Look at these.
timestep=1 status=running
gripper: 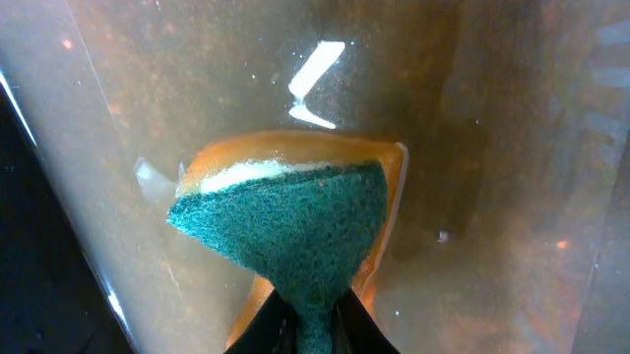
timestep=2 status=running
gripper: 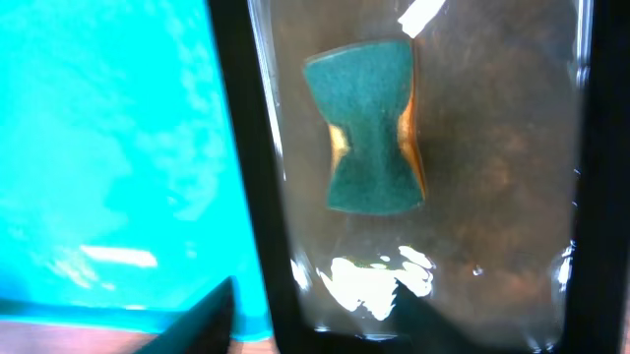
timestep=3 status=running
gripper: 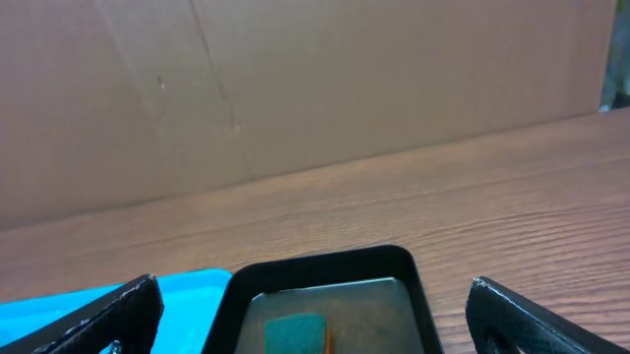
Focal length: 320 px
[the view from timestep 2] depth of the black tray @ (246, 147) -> 7.6 inches
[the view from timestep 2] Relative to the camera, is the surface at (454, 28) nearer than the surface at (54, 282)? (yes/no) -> yes
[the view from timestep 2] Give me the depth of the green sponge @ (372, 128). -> 7.0 inches
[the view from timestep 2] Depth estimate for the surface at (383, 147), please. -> 7.1 inches
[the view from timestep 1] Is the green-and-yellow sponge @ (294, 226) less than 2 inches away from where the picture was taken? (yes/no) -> no
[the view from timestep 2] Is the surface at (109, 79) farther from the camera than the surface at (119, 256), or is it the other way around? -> the surface at (119, 256)
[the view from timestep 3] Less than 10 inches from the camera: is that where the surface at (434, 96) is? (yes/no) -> no
